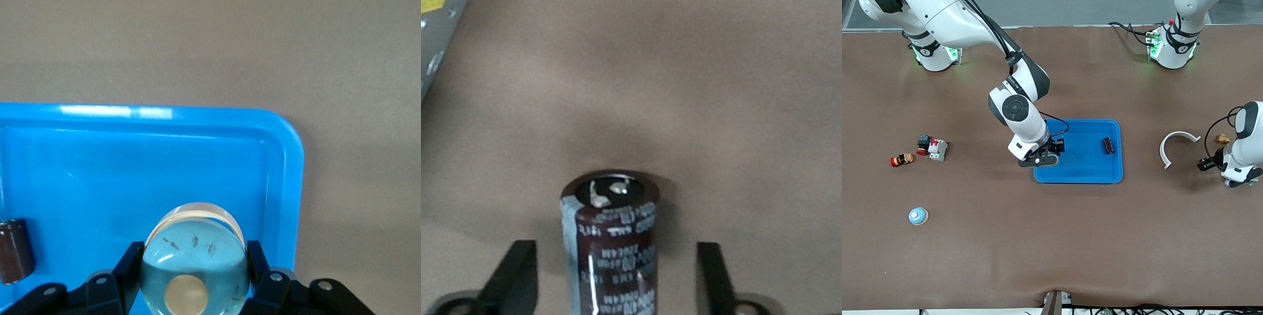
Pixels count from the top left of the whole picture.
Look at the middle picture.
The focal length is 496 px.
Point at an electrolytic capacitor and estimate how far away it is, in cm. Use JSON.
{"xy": [612, 256], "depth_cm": 14.2}
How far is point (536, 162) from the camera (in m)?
0.166
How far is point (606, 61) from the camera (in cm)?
15.3
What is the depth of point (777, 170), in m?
0.160
